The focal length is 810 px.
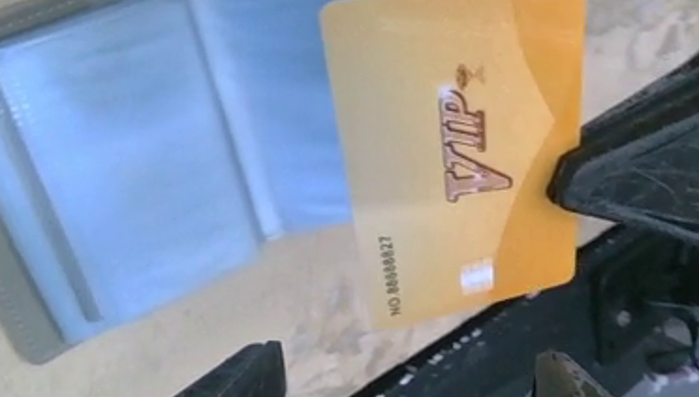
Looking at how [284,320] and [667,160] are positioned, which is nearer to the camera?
[667,160]

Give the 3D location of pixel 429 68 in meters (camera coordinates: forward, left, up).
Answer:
(0.164, -0.017, 0.026)

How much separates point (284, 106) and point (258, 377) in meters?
0.16

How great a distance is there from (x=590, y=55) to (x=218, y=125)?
21.4 cm

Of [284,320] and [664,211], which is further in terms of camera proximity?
[284,320]

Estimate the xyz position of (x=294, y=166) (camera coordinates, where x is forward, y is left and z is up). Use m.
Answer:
(0.286, 0.018, 0.011)

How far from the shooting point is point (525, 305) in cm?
42.1

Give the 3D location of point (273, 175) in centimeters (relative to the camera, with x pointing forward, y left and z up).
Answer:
(28.6, 2.5, 0.8)

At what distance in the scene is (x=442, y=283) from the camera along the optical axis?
0.19 metres

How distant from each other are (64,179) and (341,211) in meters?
0.10

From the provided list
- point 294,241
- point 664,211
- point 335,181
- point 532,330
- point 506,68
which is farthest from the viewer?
point 532,330

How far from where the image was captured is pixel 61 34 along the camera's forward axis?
23.1cm

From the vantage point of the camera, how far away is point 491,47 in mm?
163

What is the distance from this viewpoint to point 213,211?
10.78 inches

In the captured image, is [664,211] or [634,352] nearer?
[664,211]

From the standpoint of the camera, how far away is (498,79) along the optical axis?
167mm

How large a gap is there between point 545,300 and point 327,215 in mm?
183

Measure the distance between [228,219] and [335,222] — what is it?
0.135 ft

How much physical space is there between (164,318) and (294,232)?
5.5 centimetres

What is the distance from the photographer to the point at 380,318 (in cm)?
19.5

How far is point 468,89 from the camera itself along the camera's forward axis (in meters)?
0.17

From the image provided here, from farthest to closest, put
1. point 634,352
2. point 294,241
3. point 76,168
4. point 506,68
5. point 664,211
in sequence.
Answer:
point 634,352 → point 294,241 → point 76,168 → point 664,211 → point 506,68

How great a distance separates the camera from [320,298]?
33.6cm
